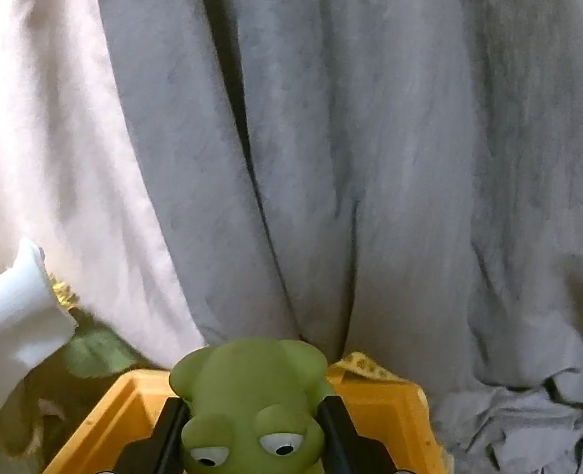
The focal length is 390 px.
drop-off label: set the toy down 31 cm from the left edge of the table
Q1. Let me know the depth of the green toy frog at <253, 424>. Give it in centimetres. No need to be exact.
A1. Roughly 8 centimeters from the viewpoint.

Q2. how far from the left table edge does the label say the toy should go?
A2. it should go 31 cm from the left edge.

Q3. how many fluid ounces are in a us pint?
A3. 16 fluid ounces

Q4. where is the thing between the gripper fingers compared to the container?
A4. the green toy is in or just over the orange bin.

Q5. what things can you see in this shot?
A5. green toy with eyes, orange bin, grey cloth, white object, dark gripper fingers

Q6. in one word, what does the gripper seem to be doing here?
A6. grasping

